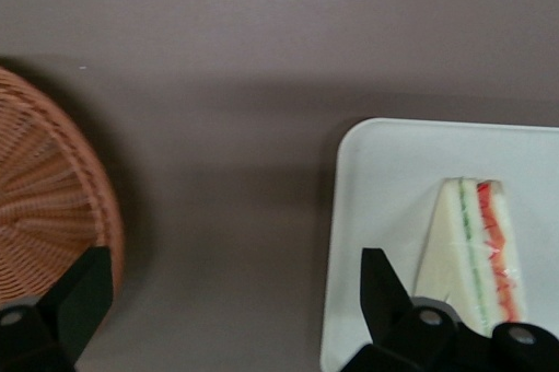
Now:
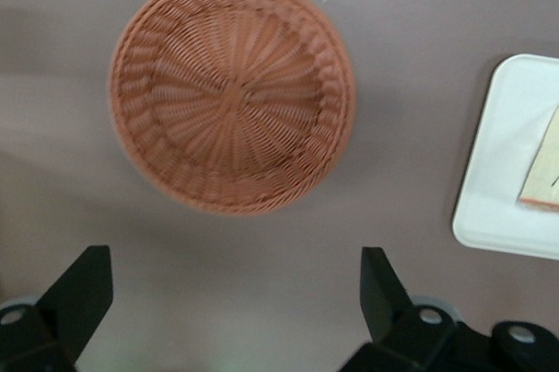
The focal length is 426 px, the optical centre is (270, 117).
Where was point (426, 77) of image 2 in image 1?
[246, 160]
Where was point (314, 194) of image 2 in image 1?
[123, 332]
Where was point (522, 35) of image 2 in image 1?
[373, 89]
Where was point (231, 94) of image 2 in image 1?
out of view
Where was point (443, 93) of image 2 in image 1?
[276, 181]
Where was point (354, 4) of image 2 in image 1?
[125, 69]
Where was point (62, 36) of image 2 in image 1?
out of view
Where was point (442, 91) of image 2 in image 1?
[273, 178]
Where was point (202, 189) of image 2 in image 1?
out of view
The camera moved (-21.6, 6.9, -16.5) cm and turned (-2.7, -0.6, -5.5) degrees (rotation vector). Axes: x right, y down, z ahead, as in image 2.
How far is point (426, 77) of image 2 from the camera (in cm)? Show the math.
Match in image 1: (246, 160)
Lens distortion: small
With the camera's turn undone = (246, 160) rotated by (2.7, 0.6, 5.5) degrees = (248, 138)
Shift in x = 248 - 426 = -178 px
Pixels from centre = 248 - 270 = -22 px
Depth = (focal length × move right - pixels from centre × move ahead) / shift = (426 × (-21.6) - (-22) × (-16.5)) / (-178) = (-9201.6 - 363) / (-178) = -9564.6 / (-178) = 53.7 cm
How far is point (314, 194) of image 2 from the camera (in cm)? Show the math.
Match in image 1: (123, 332)
Lens distortion: small
With the camera's turn undone = (123, 332) rotated by (2.7, 0.6, 5.5) degrees = (113, 292)
Shift in x = 113 - 314 = -201 px
Pixels from centre = 113 - 270 = -157 px
Depth = (focal length × move right - pixels from centre × move ahead) / shift = (426 × (-21.6) - (-157) × (-16.5)) / (-201) = (-9201.6 - 2590.5) / (-201) = -11792.1 / (-201) = 58.7 cm
